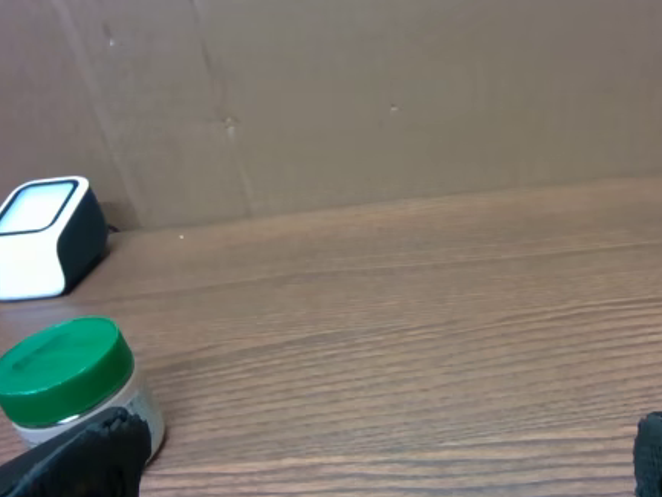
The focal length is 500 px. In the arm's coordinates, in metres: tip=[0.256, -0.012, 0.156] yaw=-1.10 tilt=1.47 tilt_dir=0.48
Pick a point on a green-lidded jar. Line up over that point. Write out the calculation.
Green-lidded jar: at (64, 376)
Where the gripper would land: below the picture
Error right in the picture ≈ -0.186 m
Error up in the picture ≈ 0.125 m
Picture right, in the arm's axes = (cos(yaw), sin(yaw)) = (cos(-1.10), sin(-1.10)) = (0.454, -0.891)
Picture up, in the arm's axes = (-sin(yaw), cos(yaw)) = (0.891, 0.454)
Move = error right × picture right + error up × picture up = -0.186 × (0.454, -0.891) + 0.125 × (0.891, 0.454) = (0.027, 0.222) m
Target = tip + move = (0.256, -0.012) + (0.027, 0.222) = (0.283, 0.210) m
Distance to move = √(0.027² + 0.222²) = 0.224 m
Lined up before the move (within 0.02 m)? 0.224 ≥ 0.02, so no
